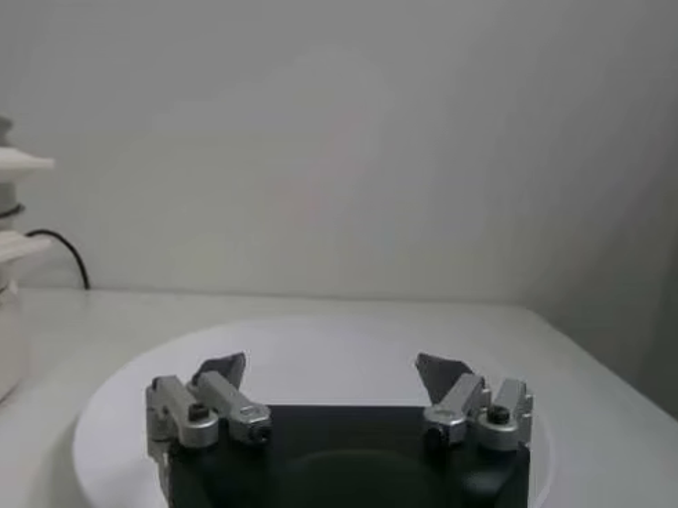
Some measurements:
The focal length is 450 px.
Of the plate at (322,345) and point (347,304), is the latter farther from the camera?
Yes.
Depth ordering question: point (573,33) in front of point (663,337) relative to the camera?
Yes.
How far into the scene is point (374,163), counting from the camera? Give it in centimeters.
59.9
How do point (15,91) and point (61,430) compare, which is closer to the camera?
point (61,430)
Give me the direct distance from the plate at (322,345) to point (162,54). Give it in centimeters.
42.3
